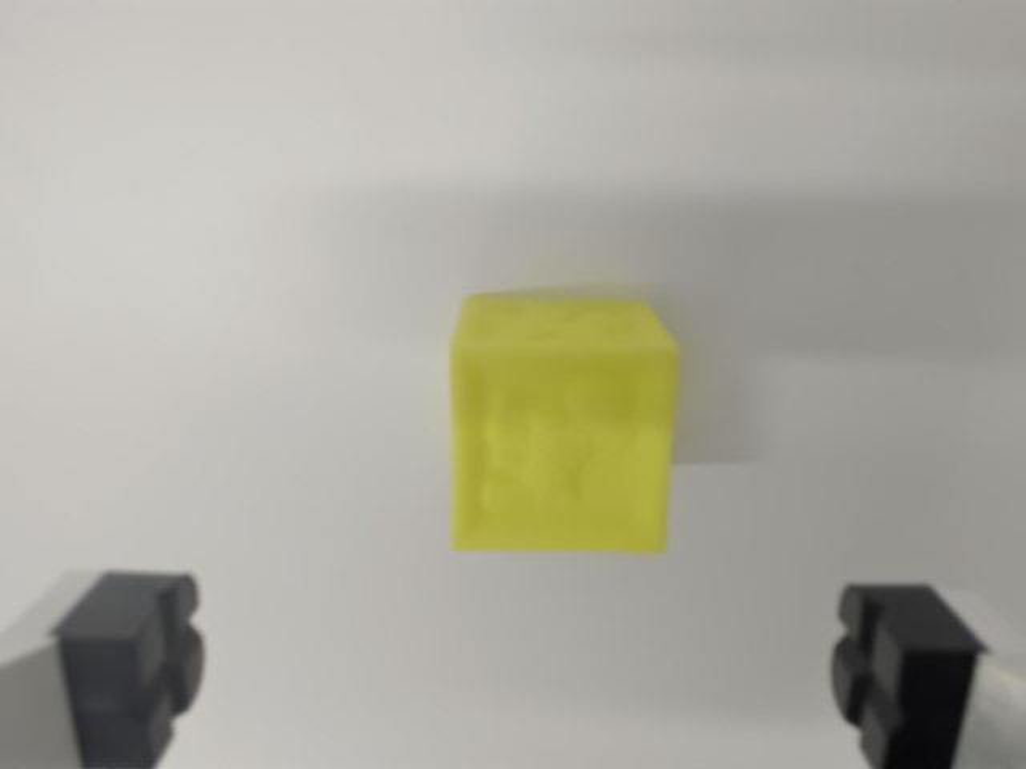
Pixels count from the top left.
Q: How wide is the yellow cube, so I know how far to open the claw?
A: Approximately 5.3 cm.
Q: From where this photo was taken, how far away is the yellow cube?
A: Approximately 19.5 cm.
